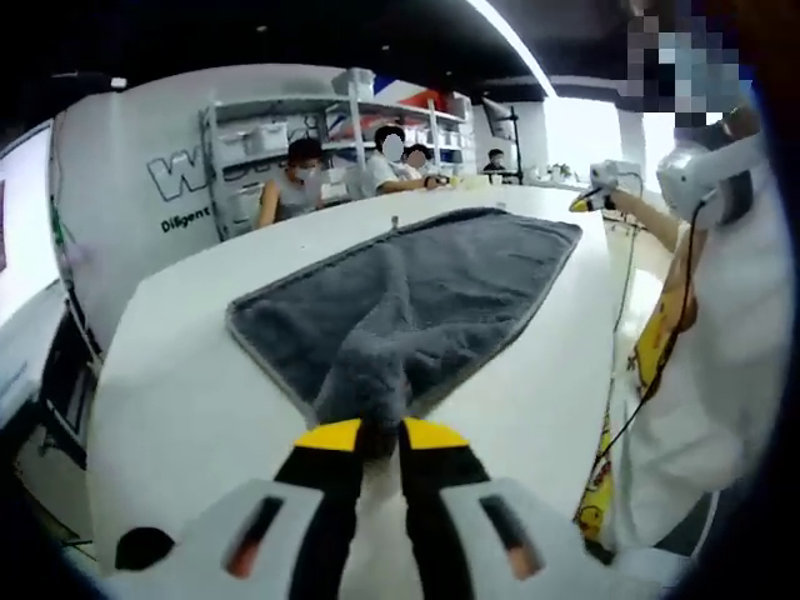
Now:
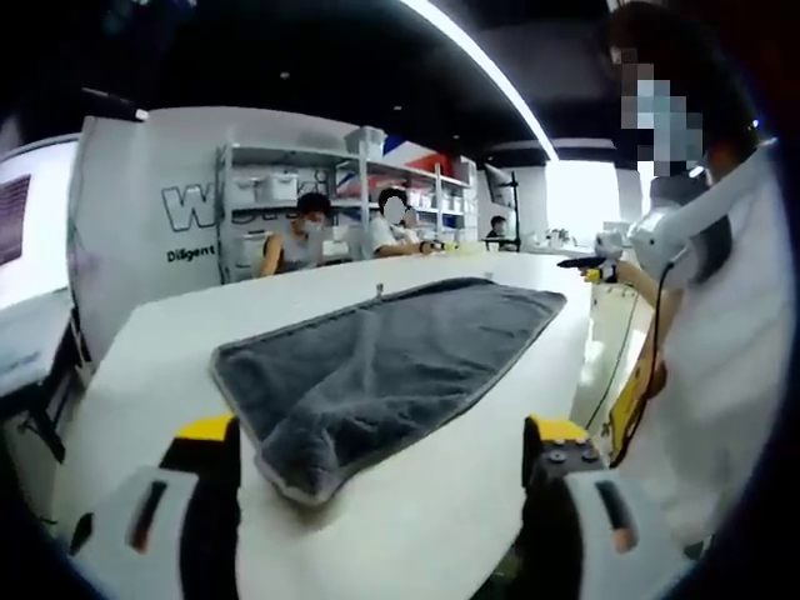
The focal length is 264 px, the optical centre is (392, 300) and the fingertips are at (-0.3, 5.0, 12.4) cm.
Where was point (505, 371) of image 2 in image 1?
[543, 298]
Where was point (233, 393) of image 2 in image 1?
[258, 349]
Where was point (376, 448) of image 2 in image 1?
[435, 383]
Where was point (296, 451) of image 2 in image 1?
[360, 404]
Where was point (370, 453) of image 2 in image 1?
[429, 390]
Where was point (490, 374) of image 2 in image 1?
[530, 300]
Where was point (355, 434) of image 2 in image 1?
[418, 370]
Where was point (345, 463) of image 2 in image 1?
[409, 406]
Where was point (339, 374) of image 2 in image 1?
[381, 309]
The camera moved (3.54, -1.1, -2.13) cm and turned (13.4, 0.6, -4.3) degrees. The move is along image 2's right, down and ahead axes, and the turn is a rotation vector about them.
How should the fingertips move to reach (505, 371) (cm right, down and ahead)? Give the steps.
Match in image 1: (543, 298)
Lens distortion: too large to triangulate
Depth ~ 28.2 cm
Right of the camera ~ 13.3 cm
Down from the camera ~ 8.4 cm
From the fingertips = (right, down, depth) - fingertips = (13.3, 8.4, 28.2) - (-0.3, 5.0, 12.4) = (13.6, 3.4, 15.8) cm
Would closing now pinch that exact spot? no
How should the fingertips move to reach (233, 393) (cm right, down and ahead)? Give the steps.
Match in image 1: (258, 349)
Lens distortion: too large to triangulate
Depth ~ 23.5 cm
Right of the camera ~ -17.2 cm
Down from the camera ~ 10.0 cm
From the fingertips = (right, down, depth) - fingertips = (-17.2, 10.0, 23.5) - (-0.3, 5.0, 12.4) = (-16.9, 5.0, 11.1) cm
Would closing now pinch that exact spot? no
